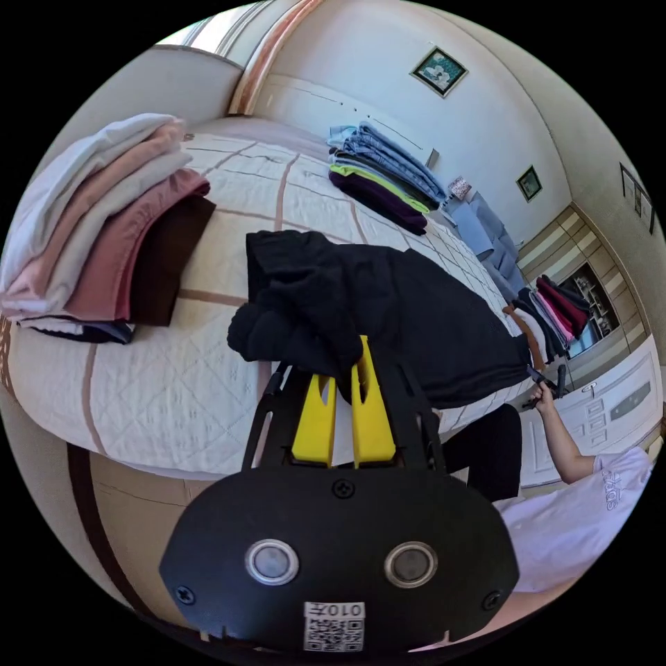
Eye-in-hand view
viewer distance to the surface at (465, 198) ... 67 in
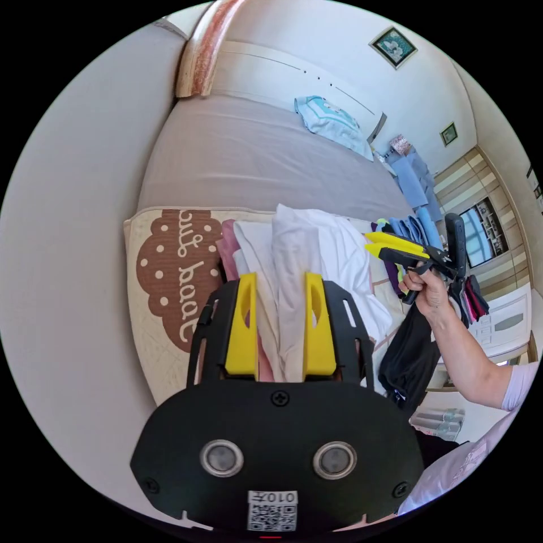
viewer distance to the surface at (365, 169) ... 34 in
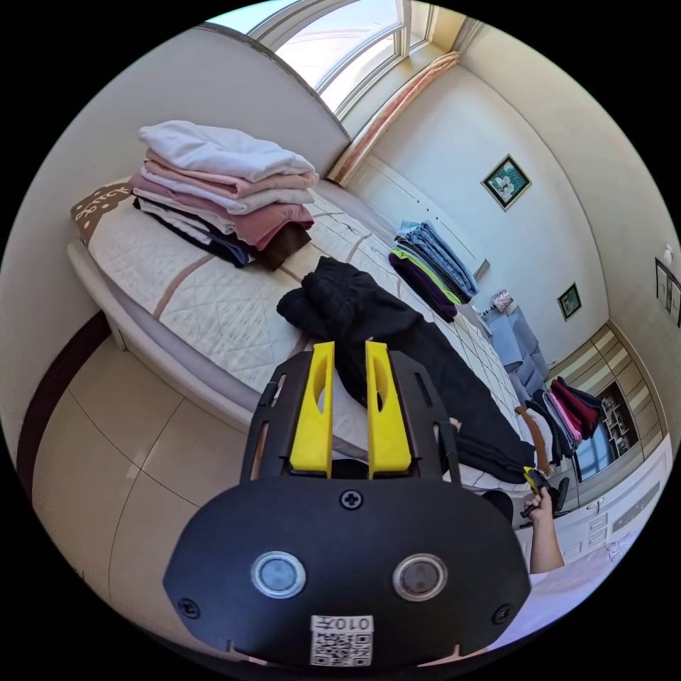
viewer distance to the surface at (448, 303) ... 29 in
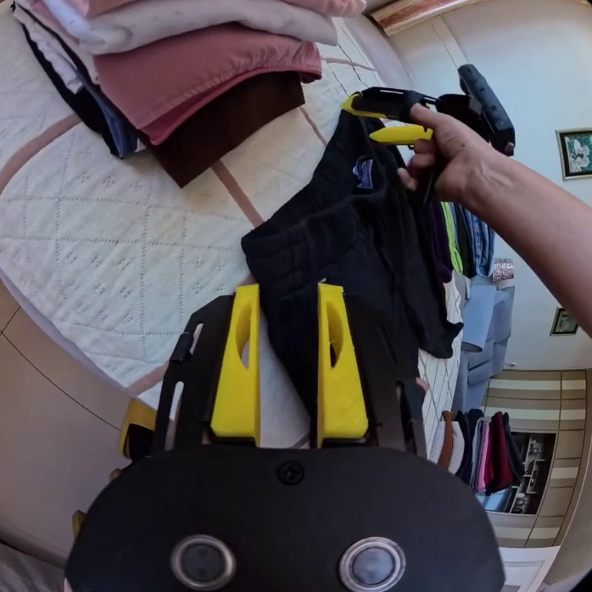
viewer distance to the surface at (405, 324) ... 16 in
